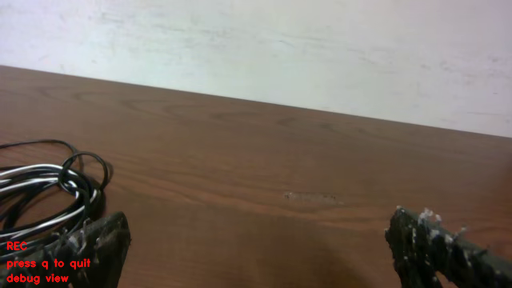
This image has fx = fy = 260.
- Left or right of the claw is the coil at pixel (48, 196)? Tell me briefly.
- Hmm, left.
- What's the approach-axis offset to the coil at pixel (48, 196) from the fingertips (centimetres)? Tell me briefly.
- 18.2 cm.
